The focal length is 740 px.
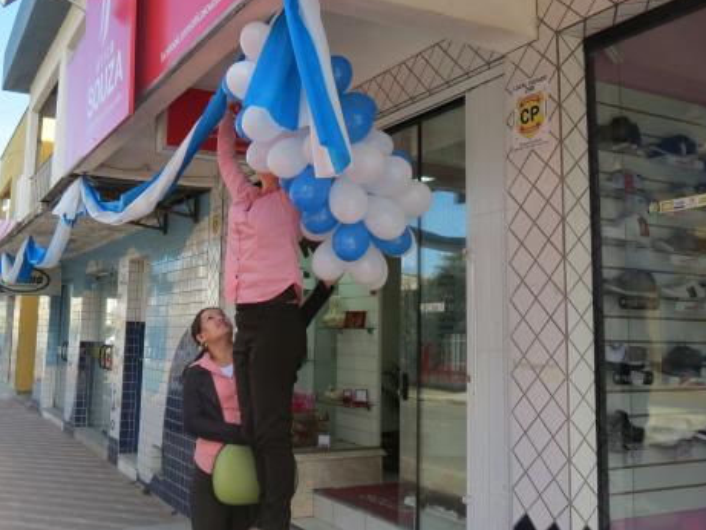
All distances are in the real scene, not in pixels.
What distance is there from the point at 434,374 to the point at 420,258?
754 millimetres

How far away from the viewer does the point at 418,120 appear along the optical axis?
491cm

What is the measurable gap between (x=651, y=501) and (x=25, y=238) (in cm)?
1182

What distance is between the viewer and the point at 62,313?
47.7 feet

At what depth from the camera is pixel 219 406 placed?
361 centimetres

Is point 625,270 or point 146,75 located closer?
point 625,270

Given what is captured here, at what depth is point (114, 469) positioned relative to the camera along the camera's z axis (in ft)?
30.5

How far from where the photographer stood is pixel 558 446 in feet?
11.3

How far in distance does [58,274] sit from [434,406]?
38.8 feet

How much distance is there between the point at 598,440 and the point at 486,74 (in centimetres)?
197

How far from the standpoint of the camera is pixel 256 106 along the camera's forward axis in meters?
2.90

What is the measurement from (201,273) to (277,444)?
4327 mm

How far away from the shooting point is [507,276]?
12.5ft

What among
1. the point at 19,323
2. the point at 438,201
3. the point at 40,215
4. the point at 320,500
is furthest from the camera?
the point at 19,323

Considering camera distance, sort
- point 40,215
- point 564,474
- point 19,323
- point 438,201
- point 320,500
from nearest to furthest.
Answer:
1. point 564,474
2. point 438,201
3. point 320,500
4. point 40,215
5. point 19,323

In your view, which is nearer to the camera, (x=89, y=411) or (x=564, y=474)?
(x=564, y=474)

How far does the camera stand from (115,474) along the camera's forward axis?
902cm

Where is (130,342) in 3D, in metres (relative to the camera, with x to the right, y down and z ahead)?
(-2.89, 1.00, 9.48)

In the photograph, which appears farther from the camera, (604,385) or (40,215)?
(40,215)

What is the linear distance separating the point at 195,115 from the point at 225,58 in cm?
79

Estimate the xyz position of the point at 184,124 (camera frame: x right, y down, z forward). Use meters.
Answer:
(-1.30, -1.08, 5.57)

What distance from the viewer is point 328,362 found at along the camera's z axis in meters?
7.36

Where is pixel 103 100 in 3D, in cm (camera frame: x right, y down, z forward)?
(-218, -143, 623)
